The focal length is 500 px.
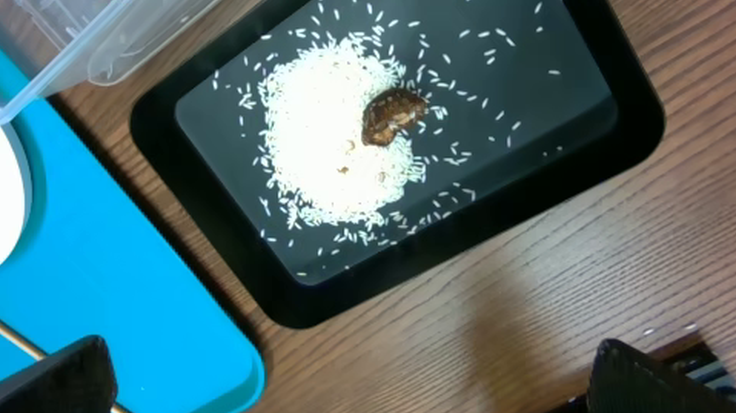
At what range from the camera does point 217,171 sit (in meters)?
0.35

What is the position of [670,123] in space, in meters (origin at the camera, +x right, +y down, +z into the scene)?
(0.182, -0.050, 0.303)

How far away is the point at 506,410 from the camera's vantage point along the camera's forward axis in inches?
15.37

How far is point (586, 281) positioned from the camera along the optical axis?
0.35 m

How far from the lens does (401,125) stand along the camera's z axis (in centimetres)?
30.3

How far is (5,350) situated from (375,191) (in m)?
0.37

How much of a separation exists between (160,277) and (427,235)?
21.2 cm

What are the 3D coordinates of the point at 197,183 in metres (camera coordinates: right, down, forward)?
(-0.120, -0.016, 0.345)

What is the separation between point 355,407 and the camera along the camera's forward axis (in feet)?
1.37

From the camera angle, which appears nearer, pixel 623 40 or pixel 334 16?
pixel 623 40

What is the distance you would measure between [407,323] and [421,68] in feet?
0.62

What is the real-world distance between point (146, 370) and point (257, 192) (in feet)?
0.67

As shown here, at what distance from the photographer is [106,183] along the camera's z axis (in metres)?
0.36

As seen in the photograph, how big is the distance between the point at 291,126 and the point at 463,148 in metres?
0.11

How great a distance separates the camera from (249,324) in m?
0.40

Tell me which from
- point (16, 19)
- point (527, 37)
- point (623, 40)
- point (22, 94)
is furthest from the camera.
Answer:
point (16, 19)

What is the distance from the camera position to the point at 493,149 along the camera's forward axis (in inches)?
12.60

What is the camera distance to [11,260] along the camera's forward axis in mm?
400

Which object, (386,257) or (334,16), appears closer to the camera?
(334,16)

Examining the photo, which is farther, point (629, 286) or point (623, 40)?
point (629, 286)

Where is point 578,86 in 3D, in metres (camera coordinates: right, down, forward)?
(0.126, -0.072, 0.300)

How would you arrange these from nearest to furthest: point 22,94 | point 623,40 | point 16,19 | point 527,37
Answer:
point 22,94 < point 623,40 < point 527,37 < point 16,19
